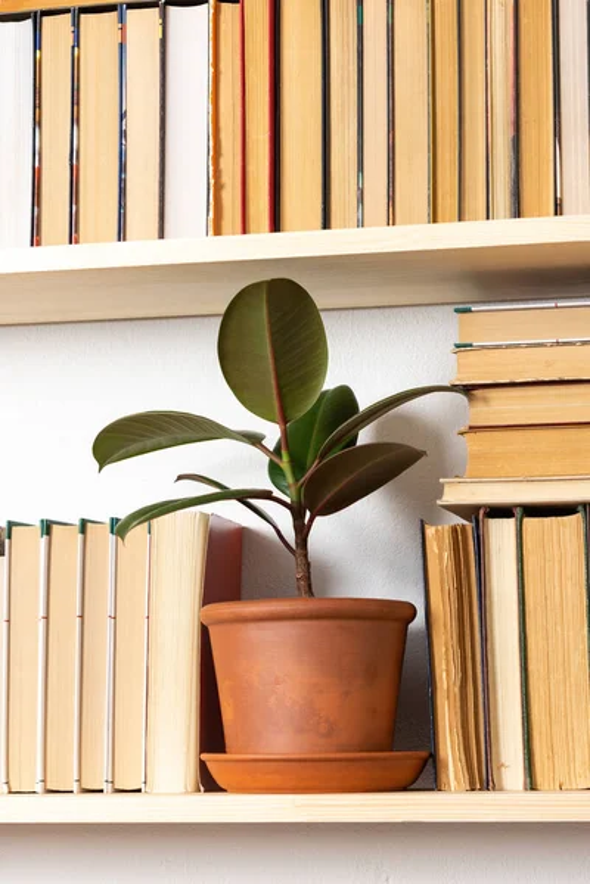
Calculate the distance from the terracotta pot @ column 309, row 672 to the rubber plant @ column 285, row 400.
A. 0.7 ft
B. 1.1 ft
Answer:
A
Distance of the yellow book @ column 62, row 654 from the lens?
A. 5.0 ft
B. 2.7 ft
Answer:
A
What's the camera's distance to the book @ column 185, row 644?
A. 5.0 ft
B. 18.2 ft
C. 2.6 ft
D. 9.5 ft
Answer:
A
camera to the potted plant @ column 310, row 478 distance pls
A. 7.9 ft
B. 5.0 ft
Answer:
B
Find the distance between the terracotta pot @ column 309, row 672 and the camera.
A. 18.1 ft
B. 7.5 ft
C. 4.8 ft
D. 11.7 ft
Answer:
C
